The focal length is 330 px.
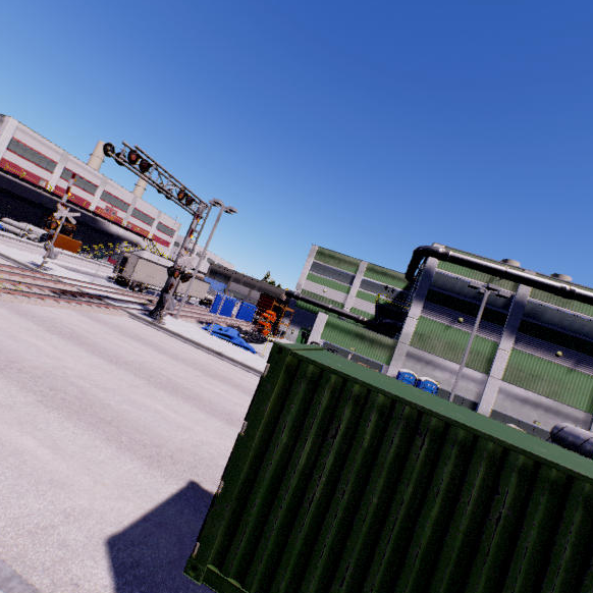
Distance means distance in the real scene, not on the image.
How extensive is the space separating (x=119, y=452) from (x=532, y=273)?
3296 cm

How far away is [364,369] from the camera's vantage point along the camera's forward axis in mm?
4668

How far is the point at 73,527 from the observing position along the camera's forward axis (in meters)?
4.82

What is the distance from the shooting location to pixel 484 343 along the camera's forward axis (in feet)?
93.8

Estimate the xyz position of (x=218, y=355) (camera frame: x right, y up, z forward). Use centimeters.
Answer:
(-465, -352, 1978)

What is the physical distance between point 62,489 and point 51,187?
195ft

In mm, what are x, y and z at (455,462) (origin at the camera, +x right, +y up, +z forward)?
(1430, -1481, 2908)

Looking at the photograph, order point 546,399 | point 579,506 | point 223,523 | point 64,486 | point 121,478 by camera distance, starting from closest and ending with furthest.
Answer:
1. point 579,506
2. point 223,523
3. point 64,486
4. point 121,478
5. point 546,399

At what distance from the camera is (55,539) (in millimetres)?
4531

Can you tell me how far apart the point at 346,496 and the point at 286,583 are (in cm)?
98

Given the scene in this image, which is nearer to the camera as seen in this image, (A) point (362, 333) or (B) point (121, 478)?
(B) point (121, 478)

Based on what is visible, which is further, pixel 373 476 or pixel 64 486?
pixel 64 486

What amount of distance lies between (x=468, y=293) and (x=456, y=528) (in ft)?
100

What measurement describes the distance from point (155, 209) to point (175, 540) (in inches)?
3147

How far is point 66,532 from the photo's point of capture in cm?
470

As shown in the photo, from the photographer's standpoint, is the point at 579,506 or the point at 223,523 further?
the point at 223,523

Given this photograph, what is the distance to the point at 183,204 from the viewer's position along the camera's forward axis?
21.1 m

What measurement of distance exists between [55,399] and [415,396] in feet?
27.7

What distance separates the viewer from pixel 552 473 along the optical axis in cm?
271

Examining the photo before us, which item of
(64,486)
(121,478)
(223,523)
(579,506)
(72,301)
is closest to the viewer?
(579,506)

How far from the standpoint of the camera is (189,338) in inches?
803

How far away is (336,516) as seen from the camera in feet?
10.1

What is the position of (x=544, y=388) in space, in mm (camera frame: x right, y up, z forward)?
(20861, -7747, 26985)
